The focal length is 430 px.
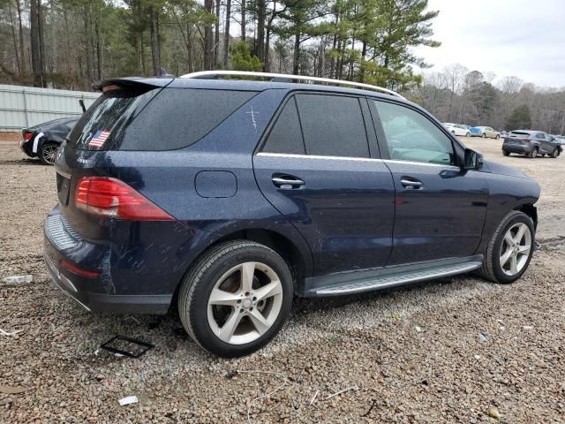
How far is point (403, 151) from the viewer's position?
11.2ft

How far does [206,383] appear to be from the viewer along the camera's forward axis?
2.46m

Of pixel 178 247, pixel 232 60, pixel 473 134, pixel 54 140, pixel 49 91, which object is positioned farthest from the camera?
pixel 473 134

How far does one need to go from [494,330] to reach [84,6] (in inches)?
1667

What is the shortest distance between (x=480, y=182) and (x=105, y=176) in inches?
123

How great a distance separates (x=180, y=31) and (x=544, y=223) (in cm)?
4315

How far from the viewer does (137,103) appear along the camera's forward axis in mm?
2512

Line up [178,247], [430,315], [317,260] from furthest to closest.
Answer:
[430,315]
[317,260]
[178,247]

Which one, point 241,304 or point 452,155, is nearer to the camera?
point 241,304

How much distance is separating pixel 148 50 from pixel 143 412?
4967 cm

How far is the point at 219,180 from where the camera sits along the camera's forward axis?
2.50 metres

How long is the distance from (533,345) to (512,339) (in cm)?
14

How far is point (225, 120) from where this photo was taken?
2660 millimetres

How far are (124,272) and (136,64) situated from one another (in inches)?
1728

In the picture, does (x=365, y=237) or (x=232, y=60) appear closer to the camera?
(x=365, y=237)

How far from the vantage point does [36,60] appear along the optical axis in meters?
26.2

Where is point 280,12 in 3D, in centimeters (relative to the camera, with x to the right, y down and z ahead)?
(-16, -1399, 2994)

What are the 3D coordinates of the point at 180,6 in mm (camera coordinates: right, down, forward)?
(-6258, -12597, 26141)

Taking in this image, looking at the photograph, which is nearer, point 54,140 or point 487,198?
point 487,198

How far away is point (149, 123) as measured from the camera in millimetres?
2459

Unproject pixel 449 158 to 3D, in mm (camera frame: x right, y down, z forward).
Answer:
(1458, -466, 3713)

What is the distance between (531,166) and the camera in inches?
760

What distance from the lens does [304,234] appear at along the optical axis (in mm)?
2812
